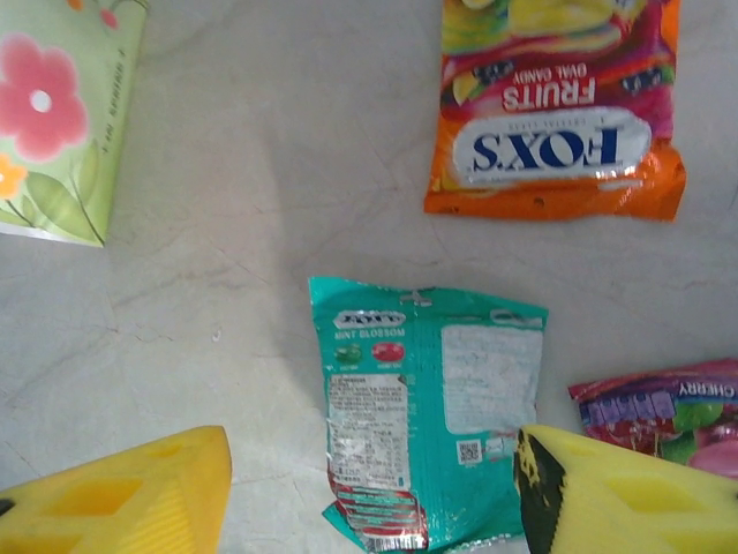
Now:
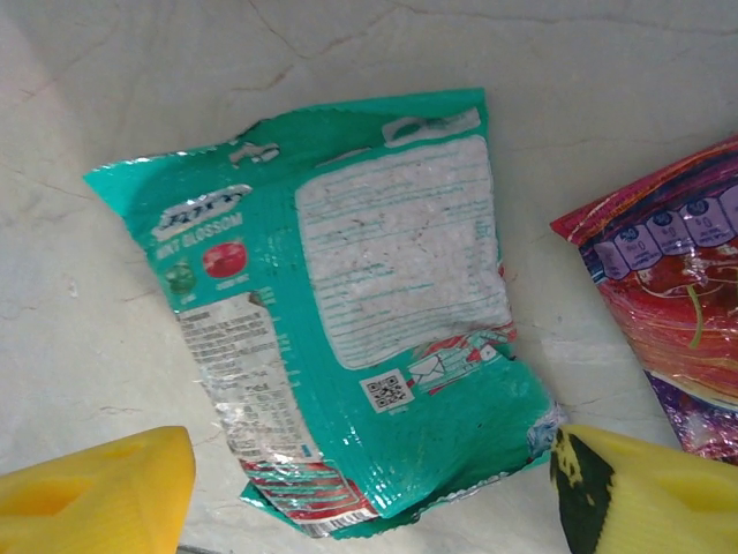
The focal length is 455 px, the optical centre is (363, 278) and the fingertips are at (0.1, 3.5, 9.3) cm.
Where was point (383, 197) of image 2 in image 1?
[489, 347]
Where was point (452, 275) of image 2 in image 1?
[515, 398]
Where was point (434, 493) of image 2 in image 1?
[462, 538]
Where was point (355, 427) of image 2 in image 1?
[441, 471]
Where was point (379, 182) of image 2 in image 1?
[489, 338]
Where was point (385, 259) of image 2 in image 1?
[485, 378]
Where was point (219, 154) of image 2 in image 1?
[395, 293]
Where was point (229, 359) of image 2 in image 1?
[368, 410]
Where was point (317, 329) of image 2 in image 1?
[439, 405]
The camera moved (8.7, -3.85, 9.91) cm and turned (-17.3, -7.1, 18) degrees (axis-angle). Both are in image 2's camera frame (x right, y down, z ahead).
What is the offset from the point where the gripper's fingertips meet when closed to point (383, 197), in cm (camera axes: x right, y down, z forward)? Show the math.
Same point in image 1: (489, 347)
Lens distortion: small
Without the rotation = (489, 347) rotated by (17.3, 7.1, -18) degrees = (548, 156)
Parallax in x = 548 - 383 = 165 px
Pixels from centre = 548 - 363 = 185 px
Depth = (focal length × move right - pixels from centre × move ahead) / parallax = (455 × 8.7 - 185 × 9.91) / 165 = (3958.5 - 1833.35) / 165 = 2125.15 / 165 = 12.9 cm
Right of the camera = (x - centre x) × depth / focal length = (383 - 363) × 12.9 / 455 = 0.6 cm
Down from the camera = (y - centre y) × depth / focal length = (197 - 278) × 12.9 / 455 = -2.3 cm
Offset = (right, down, depth) - fingertips = (0.6, -2.3, 12.9) - (0.1, 3.5, 9.3) = (0.5, -5.8, 3.6) cm
Is that point where the fingertips would close? no
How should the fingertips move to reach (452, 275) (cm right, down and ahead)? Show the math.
Same point in image 1: (515, 398)
Lens distortion: small
Without the rotation = (515, 398) rotated by (17.3, 7.1, -18) degrees = (586, 199)
Parallax in x = 586 - 452 = 134 px
Pixels from centre = 586 - 363 = 223 px
Depth = (focal length × move right - pixels from centre × move ahead) / parallax = (455 × 8.7 - 223 × 9.91) / 134 = (3958.5 - 2209.93) / 134 = 1748.57 / 134 = 13.0 cm
Right of the camera = (x - centre x) × depth / focal length = (452 - 363) × 13.0 / 455 = 2.5 cm
Down from the camera = (y - centre y) × depth / focal length = (275 - 278) × 13.0 / 455 = -0.1 cm
Offset = (right, down, depth) - fingertips = (2.5, -0.1, 13.0) - (0.1, 3.5, 9.3) = (2.4, -3.6, 3.7) cm
Is that point where the fingertips would close? no
